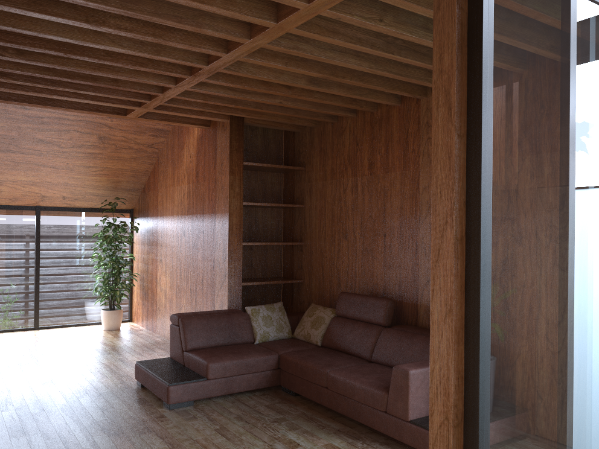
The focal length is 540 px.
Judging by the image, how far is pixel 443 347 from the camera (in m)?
1.74

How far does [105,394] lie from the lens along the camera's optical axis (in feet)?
13.5

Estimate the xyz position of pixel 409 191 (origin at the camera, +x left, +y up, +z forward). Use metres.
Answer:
(-0.86, 0.26, 4.18)

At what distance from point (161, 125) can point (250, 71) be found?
9.46 feet

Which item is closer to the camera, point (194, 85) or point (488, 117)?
point (488, 117)

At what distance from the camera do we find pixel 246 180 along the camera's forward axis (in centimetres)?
552

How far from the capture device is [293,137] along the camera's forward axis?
18.4 ft

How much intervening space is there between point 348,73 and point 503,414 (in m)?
2.58

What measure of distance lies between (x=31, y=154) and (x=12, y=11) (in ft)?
12.3

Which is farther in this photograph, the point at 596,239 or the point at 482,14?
the point at 482,14

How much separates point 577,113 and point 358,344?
2914 mm

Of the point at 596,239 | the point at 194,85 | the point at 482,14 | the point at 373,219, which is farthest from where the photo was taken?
the point at 373,219

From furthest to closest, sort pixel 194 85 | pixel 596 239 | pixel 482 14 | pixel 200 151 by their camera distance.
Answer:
pixel 200 151 → pixel 194 85 → pixel 482 14 → pixel 596 239

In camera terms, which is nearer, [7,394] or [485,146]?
[485,146]

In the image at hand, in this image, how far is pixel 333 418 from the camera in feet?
11.9

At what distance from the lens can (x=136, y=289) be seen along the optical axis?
287 inches

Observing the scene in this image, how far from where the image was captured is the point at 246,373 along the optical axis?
4.08 metres

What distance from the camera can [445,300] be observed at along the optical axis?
173cm

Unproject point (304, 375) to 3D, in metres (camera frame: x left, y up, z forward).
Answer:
(-0.03, -1.12, 3.94)

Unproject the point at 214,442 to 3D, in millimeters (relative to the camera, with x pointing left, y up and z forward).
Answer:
(507, -1303, 3200)

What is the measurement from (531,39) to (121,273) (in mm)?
6177

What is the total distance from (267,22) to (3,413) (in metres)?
3.13

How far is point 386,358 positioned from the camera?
3.81 m
